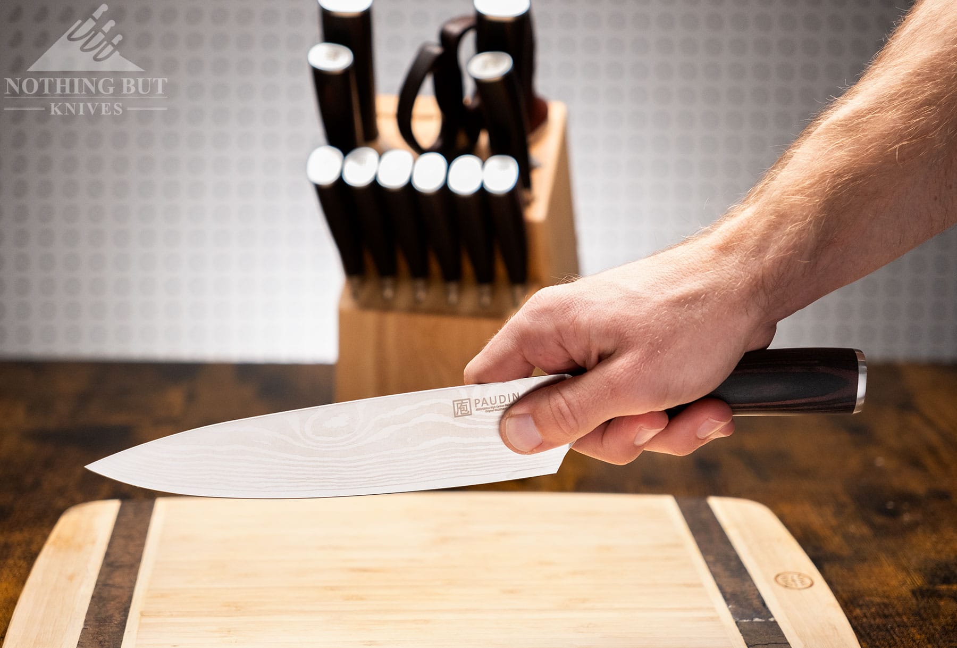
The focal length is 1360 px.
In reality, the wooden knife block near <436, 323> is 12 centimetres wide.
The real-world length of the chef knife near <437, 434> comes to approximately 33 centimetres.
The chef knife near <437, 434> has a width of 4 centimetres.
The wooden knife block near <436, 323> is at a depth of 75 centimetres.
